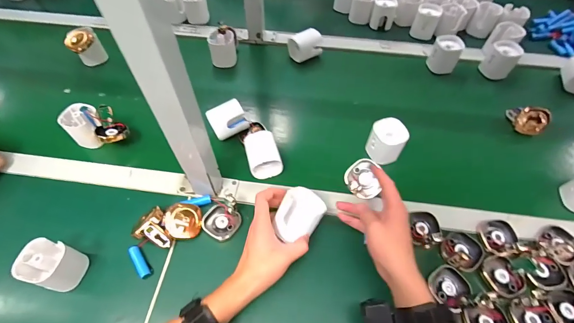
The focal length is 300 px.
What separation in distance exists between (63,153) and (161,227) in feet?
1.043

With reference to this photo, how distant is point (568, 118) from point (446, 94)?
0.915ft

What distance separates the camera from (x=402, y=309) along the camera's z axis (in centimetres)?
36.2

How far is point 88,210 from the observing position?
49.8 cm

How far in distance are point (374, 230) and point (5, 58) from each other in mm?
1484

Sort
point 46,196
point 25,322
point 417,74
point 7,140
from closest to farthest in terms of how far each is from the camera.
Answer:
1. point 25,322
2. point 46,196
3. point 7,140
4. point 417,74

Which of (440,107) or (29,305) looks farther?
(440,107)

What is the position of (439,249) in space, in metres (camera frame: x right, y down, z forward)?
(0.232, 0.134, 0.457)

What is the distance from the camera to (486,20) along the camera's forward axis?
73.7 cm

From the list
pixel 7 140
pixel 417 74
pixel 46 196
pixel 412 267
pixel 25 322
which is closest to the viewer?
pixel 412 267

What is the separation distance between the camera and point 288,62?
2.419ft

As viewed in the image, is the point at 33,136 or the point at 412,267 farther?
the point at 33,136

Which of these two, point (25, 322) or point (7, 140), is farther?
point (7, 140)

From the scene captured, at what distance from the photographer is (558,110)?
2.319 ft

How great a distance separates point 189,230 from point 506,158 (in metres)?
0.650

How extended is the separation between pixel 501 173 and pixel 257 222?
1.842ft

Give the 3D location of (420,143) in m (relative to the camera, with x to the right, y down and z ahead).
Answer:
(0.359, -0.048, 0.806)

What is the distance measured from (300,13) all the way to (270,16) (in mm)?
90

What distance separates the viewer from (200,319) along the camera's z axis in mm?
348

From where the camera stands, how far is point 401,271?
1.194 feet

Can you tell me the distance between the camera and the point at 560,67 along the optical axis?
0.681 m

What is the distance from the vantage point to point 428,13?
726 mm

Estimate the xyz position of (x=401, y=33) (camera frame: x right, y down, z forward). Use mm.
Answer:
(301, -335, 787)
